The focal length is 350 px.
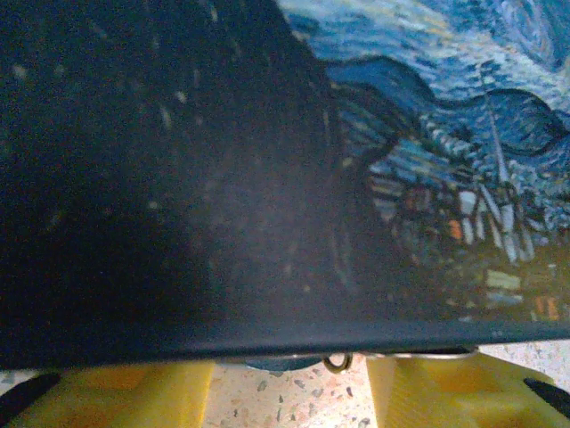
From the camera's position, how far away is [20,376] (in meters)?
0.078

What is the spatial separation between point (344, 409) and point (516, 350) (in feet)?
0.354

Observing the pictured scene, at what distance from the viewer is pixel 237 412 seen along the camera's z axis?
3.84 inches

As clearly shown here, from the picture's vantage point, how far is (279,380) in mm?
106

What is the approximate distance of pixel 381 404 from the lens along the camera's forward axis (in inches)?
3.07

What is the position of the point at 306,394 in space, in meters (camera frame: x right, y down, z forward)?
(0.007, 0.057, 0.109)

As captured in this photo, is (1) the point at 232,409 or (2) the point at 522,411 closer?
(2) the point at 522,411

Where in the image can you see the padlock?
(336,363)

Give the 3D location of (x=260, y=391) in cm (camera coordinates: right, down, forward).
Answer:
(-0.7, 5.3, 10.2)

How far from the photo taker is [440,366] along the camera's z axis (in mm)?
70

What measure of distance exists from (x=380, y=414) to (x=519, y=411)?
31 mm

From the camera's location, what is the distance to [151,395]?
5.8cm

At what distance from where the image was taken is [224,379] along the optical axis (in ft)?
0.322

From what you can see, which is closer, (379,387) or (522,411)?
(522,411)

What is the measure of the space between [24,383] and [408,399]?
2.70 inches

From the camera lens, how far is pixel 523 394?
0.190 ft
